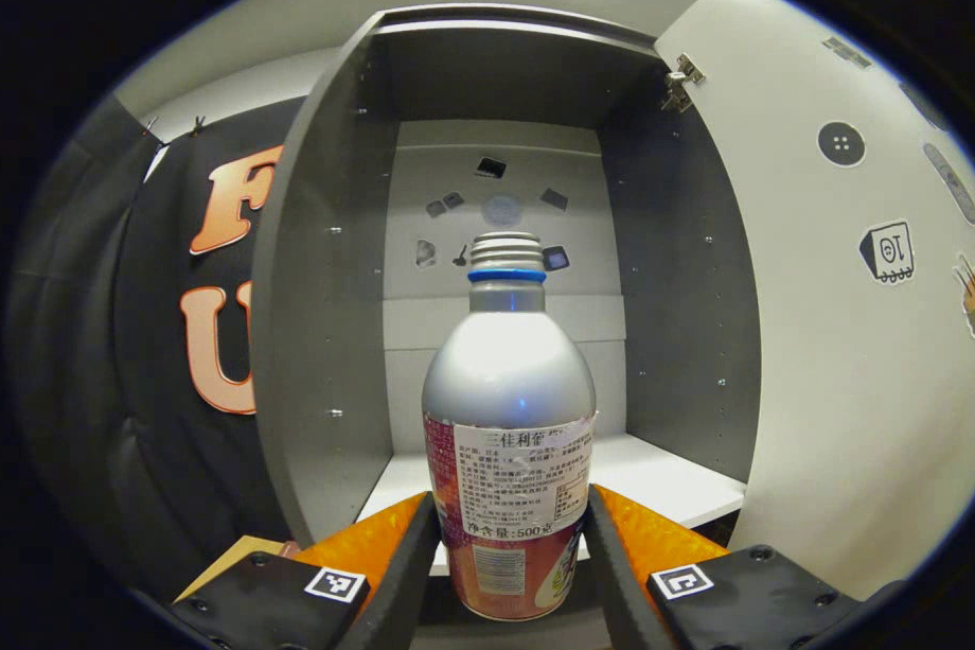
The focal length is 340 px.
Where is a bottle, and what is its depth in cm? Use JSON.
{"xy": [509, 431], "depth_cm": 9.4}
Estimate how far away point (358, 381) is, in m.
0.33
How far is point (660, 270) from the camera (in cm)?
40.0
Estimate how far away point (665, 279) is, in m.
0.39
